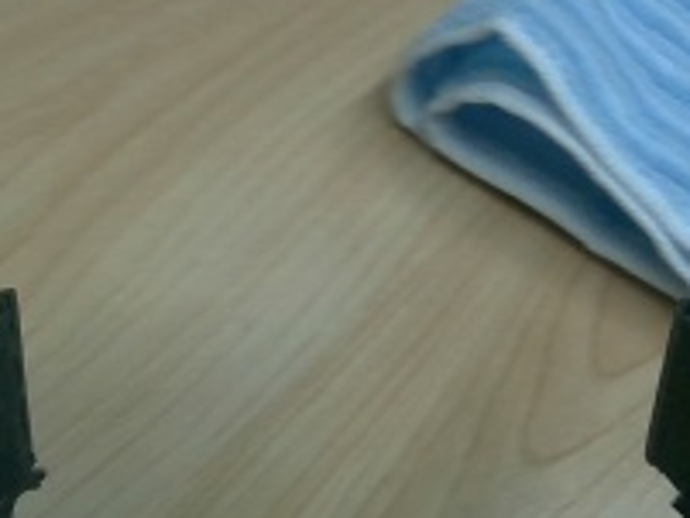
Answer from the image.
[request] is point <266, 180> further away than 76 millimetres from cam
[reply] yes
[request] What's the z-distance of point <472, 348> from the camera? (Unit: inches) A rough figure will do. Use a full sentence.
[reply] Point <472, 348> has a depth from the camera of 6 inches.
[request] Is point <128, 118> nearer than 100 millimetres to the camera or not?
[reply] no
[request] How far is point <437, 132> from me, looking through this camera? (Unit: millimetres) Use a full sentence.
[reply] The camera is separated from point <437, 132> by 195 millimetres.
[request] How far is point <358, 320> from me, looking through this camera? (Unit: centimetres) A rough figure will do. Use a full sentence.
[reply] Along the camera's viewing axis, point <358, 320> is 16 centimetres out.
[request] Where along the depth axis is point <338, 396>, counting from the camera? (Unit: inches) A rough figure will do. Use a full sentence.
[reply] Relative to the camera, point <338, 396> sits at a depth of 6 inches.
